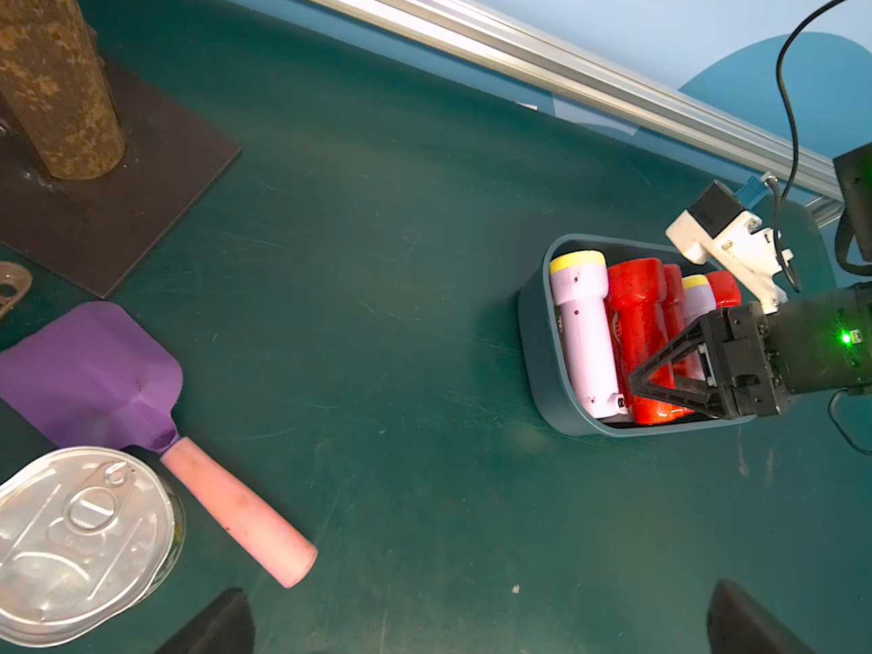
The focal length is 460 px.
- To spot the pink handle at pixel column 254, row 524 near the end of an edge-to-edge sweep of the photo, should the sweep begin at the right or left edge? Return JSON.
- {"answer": "right"}
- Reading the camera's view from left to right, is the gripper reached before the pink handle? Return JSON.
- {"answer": "no"}
